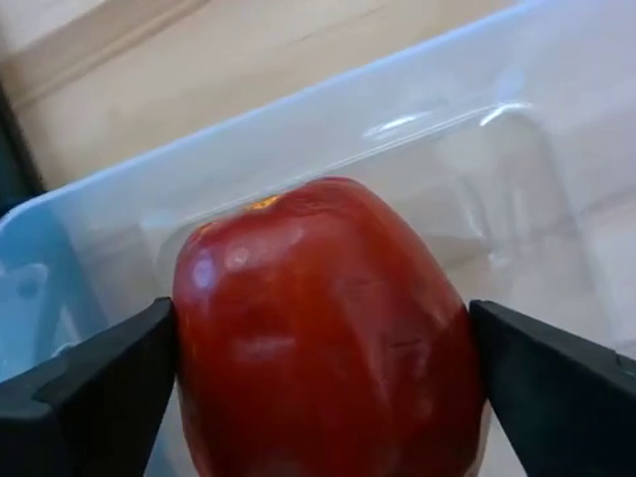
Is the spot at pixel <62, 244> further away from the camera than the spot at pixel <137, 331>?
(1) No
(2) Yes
2
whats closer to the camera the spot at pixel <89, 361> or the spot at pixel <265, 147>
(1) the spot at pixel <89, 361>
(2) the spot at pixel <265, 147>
1
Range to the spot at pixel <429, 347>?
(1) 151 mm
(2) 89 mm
2
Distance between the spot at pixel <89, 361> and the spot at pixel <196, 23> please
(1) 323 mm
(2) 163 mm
2
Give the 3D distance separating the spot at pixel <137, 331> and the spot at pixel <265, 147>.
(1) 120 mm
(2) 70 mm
1
